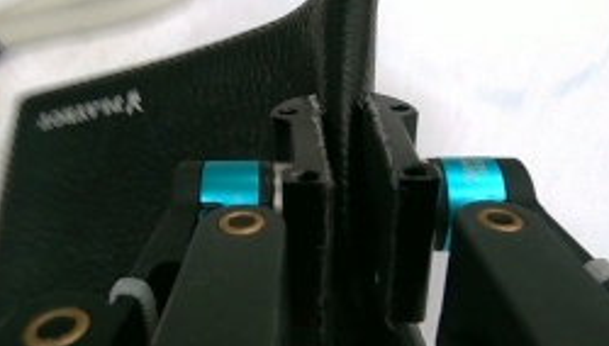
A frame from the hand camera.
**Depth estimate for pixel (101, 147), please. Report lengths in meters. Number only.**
0.153

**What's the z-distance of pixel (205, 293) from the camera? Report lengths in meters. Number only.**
0.062

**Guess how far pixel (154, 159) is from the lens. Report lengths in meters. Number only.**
0.146

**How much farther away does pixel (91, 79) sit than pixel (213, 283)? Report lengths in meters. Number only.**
0.108

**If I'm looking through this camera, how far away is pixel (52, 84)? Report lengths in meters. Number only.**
0.181

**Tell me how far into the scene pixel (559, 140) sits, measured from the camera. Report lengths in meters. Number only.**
0.158

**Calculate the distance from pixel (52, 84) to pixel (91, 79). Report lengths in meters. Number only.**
0.020

